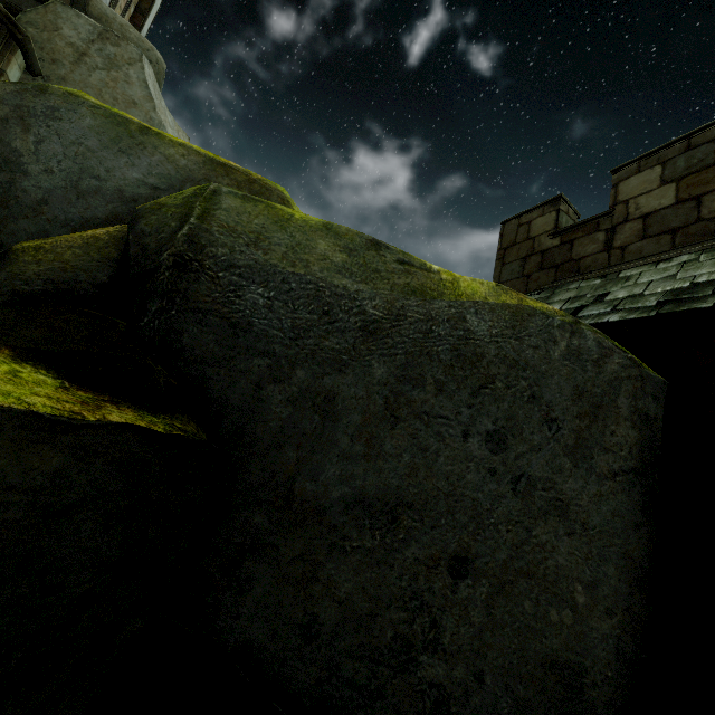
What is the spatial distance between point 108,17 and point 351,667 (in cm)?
1639

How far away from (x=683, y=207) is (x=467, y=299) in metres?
4.19

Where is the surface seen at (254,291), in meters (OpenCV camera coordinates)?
(-0.77, -0.49, 2.65)

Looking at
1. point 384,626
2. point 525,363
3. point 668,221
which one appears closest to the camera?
point 384,626

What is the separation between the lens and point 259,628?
2.61 metres

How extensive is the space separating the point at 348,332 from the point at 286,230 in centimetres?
100

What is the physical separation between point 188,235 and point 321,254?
0.99m

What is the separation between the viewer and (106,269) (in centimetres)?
292

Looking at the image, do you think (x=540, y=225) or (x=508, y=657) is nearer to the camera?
(x=508, y=657)

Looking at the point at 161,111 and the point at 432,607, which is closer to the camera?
the point at 432,607

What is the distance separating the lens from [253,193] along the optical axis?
4273 mm

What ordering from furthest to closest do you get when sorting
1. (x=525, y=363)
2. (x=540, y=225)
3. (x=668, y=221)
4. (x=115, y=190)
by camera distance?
(x=540, y=225) > (x=668, y=221) > (x=115, y=190) > (x=525, y=363)

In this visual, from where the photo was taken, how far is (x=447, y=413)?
2.92m

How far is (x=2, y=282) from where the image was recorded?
2.61m

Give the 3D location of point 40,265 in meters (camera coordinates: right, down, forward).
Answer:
(-2.46, -0.72, 2.78)

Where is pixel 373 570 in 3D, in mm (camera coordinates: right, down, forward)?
(124, 1630, 2738)

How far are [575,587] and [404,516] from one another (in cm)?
150

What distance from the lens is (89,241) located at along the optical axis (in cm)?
309

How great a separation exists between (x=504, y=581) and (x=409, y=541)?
804mm

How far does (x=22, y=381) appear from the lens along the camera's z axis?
180cm

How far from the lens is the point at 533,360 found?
3.05 meters

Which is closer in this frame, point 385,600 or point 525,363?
point 385,600

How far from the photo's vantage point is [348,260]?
3.00 meters
